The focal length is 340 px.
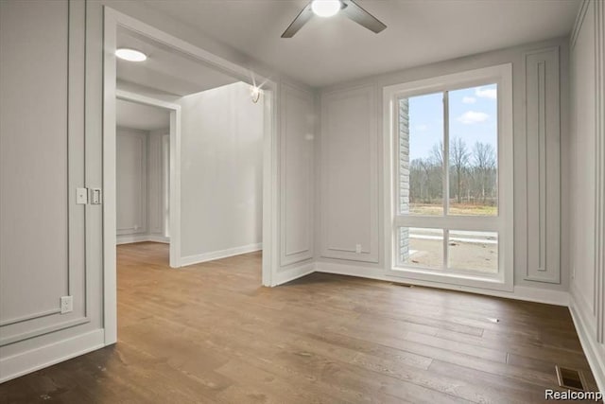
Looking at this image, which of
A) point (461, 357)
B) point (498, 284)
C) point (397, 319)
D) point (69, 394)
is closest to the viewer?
point (69, 394)

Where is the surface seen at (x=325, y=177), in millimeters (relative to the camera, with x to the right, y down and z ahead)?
(335, -356, 4902)

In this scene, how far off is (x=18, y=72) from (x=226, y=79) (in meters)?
2.82

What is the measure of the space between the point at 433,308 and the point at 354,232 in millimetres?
1604

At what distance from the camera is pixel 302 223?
4766 millimetres

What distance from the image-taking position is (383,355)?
2.33 meters

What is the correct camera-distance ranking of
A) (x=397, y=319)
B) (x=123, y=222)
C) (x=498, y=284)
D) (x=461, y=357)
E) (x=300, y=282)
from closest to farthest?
(x=461, y=357) < (x=397, y=319) < (x=498, y=284) < (x=300, y=282) < (x=123, y=222)

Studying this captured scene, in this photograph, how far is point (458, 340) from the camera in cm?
257

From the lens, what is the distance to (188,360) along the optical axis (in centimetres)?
226

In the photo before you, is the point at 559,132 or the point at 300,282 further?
the point at 300,282

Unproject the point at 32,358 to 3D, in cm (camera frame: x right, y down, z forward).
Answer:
(-168, 97, 211)

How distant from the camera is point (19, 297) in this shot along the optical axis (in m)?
2.07

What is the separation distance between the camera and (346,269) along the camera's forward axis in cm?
475

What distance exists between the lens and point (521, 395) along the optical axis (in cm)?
186

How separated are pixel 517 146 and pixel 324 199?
2.43 meters

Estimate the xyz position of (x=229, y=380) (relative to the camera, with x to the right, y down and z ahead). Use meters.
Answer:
(-0.44, 1.06, 2.01)

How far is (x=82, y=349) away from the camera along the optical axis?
7.70ft

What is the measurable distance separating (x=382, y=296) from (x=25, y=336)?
305 centimetres

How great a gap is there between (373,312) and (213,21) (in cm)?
305

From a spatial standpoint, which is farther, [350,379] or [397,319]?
[397,319]

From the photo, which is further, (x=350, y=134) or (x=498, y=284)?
(x=350, y=134)

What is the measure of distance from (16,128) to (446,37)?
11.9ft

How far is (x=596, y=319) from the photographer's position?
211 centimetres
